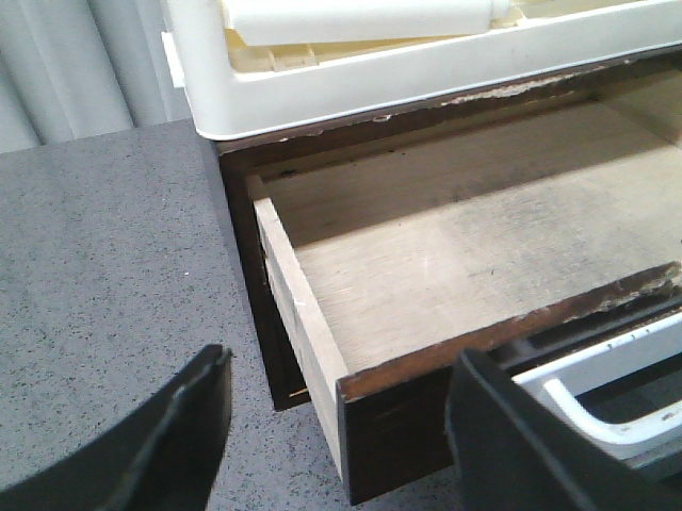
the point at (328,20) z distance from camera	23.8 centimetres.
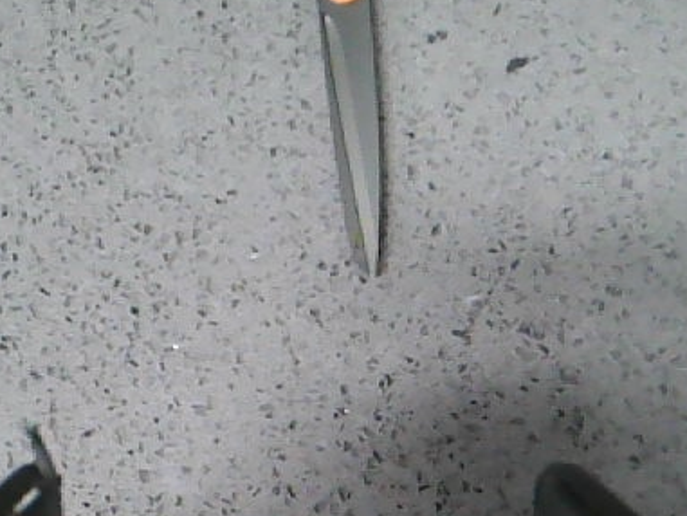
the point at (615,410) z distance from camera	22.9 centimetres.
